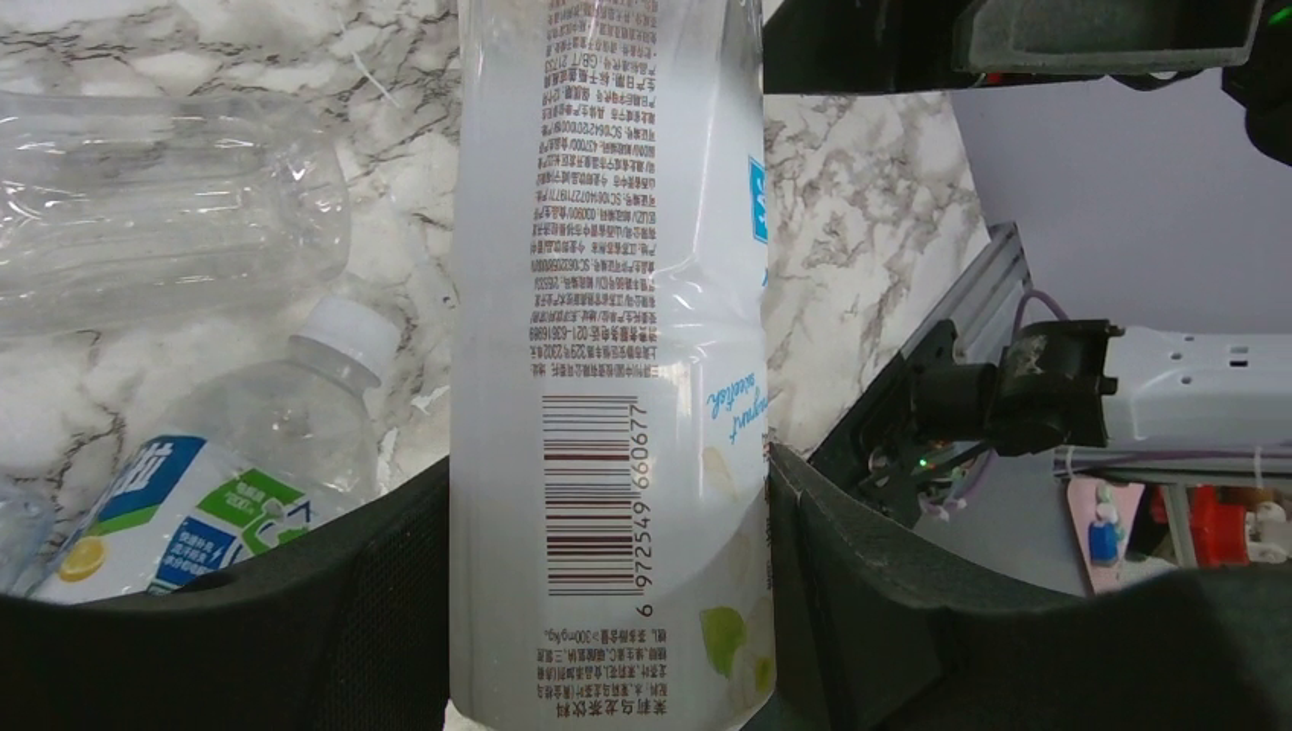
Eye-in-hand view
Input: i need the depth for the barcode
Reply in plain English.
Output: From where the picture was taken, the barcode is about 101 mm away.
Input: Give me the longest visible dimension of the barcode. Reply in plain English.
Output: At its longest, the barcode measures roughly 30 mm.
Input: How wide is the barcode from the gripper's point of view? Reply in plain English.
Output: The barcode is roughly 15 mm across.
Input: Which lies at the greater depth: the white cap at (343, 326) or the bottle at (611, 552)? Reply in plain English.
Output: Of the white cap at (343, 326) and the bottle at (611, 552), the more remote from the camera is the white cap.
